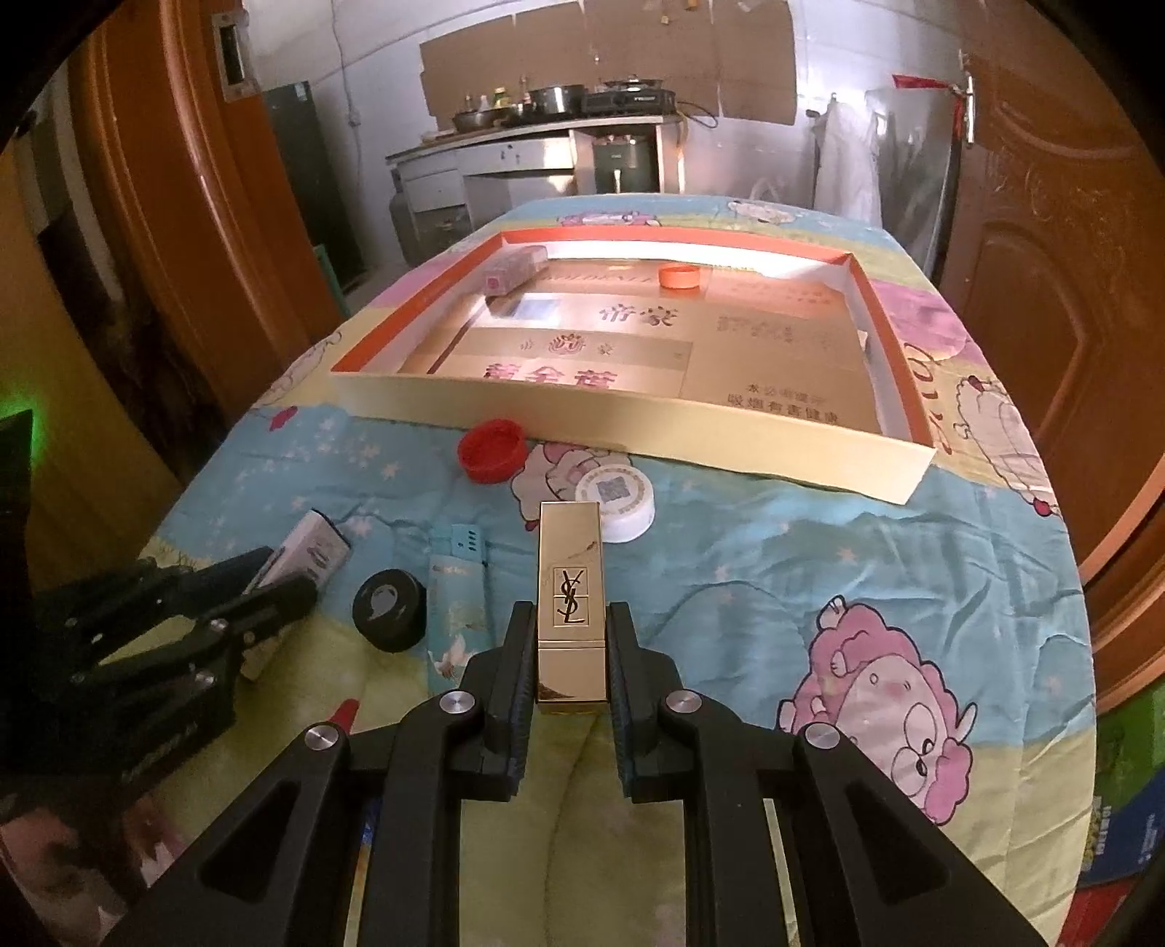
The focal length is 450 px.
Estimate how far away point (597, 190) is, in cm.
147.7
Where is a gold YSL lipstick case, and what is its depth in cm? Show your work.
Pixel: (572, 603)
Edge pixels: (537, 606), (605, 606)
Span in pixels = 605 - 537 = 68 px
True span: about 1.8 cm
Depth = focal length * true span / span in pixels = 450 * 1.8 / 68 = 11.9 cm
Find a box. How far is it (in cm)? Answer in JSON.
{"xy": [673, 422], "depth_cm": 16.8}
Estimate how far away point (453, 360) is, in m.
0.259
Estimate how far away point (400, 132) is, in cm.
174.1
